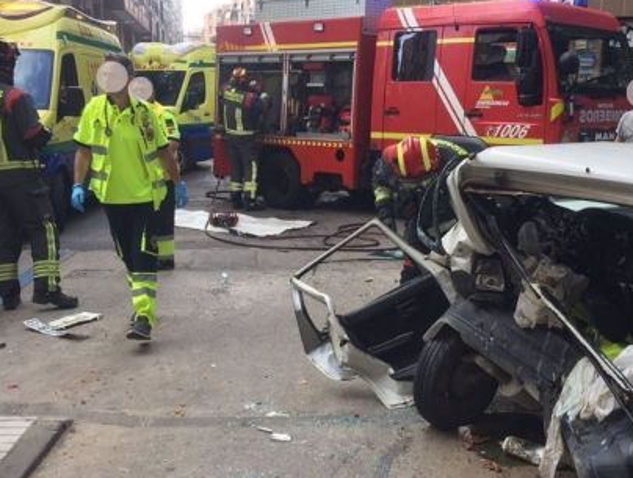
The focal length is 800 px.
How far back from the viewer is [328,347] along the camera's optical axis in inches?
180

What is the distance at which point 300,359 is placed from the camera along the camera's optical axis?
5.12m

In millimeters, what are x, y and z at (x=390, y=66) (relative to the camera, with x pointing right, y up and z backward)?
(898, 2073, -9601)

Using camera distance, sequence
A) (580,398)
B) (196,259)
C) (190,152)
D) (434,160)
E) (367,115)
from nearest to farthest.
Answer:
(580,398)
(434,160)
(196,259)
(367,115)
(190,152)

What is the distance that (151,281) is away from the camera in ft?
17.6

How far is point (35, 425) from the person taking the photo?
405 centimetres

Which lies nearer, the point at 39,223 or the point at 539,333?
the point at 539,333

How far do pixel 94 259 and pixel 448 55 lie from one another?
4.49 metres

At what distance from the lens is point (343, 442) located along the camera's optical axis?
3.92 m

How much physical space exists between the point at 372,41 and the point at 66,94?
376 centimetres

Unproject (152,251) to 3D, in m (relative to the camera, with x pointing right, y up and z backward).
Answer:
(-1.08, -0.08, -5.33)

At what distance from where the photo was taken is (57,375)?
4829mm

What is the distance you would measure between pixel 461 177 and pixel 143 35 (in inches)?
2387

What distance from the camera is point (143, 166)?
17.6ft

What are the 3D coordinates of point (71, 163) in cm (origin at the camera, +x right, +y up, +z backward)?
(-292, 90, -968)

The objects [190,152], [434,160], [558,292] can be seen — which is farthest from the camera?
[190,152]

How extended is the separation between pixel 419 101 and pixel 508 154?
6148mm

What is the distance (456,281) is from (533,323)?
503 mm

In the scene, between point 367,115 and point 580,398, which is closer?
point 580,398

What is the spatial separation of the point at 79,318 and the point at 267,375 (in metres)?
1.78

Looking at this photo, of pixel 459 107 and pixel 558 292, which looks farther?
pixel 459 107

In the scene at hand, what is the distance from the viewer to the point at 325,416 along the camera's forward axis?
424cm

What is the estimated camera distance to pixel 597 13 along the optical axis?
9.07m
